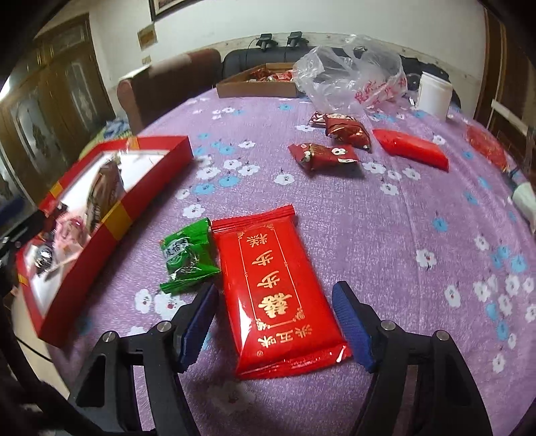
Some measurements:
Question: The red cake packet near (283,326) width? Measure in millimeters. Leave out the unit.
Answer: 53

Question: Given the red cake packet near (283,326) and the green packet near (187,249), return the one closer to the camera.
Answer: red cake packet

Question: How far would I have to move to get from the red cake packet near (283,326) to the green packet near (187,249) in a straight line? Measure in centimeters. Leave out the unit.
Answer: 8.1

